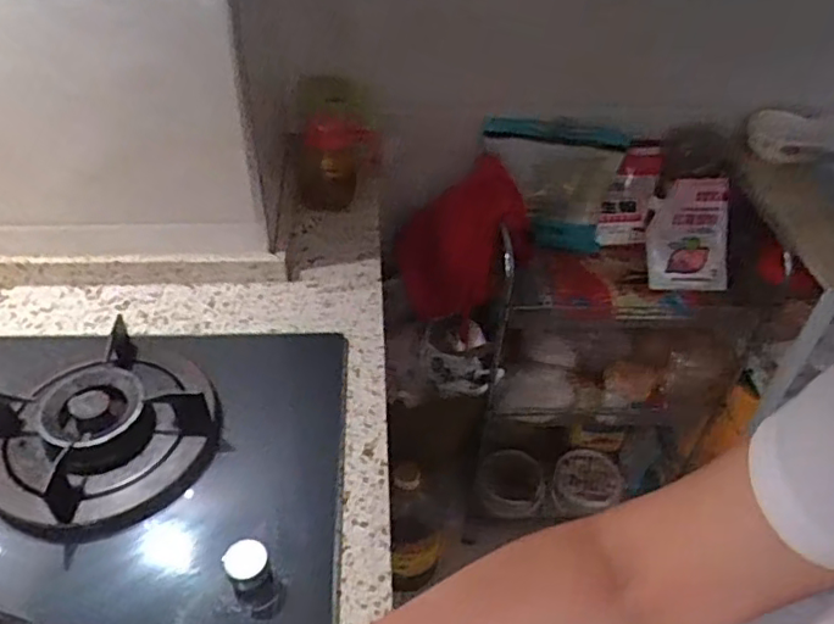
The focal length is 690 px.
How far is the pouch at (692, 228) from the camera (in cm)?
120.6
